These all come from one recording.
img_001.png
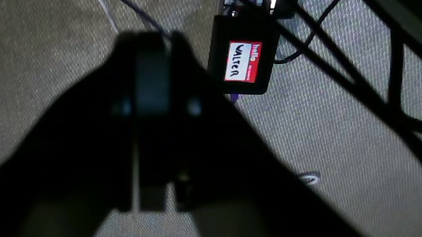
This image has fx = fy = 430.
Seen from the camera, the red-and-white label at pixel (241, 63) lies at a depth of 0.668 meters.
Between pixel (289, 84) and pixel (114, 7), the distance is 0.360 meters.
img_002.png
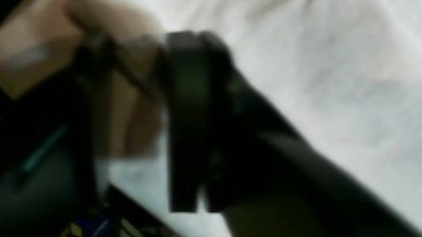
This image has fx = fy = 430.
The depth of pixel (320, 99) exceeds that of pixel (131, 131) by 0.027 meters.
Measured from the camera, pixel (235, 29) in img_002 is 0.131 meters away.
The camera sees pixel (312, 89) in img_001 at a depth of 0.841 meters.
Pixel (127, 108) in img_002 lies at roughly 0.113 meters from the camera.
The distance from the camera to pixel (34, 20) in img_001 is 0.671 meters.
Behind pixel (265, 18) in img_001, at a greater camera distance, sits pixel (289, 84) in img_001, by 0.201 meters.
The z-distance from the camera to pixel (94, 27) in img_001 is 0.689 meters.
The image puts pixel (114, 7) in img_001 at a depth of 0.668 meters.
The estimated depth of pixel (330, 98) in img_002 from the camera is 0.142 meters.
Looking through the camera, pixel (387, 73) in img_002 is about 0.145 meters away.
